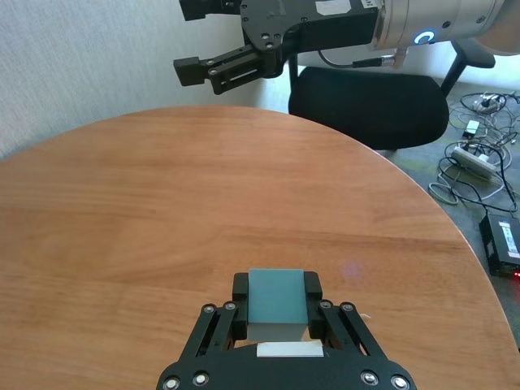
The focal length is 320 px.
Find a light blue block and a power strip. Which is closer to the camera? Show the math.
Light blue block: pixel (277, 316), depth: about 15.2 cm
Power strip: pixel (468, 160), depth: about 140.9 cm
Comparison: 15.2 < 140.9
Closer: light blue block
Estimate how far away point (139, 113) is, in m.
0.485
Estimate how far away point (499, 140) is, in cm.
156.9
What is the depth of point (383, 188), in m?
0.352
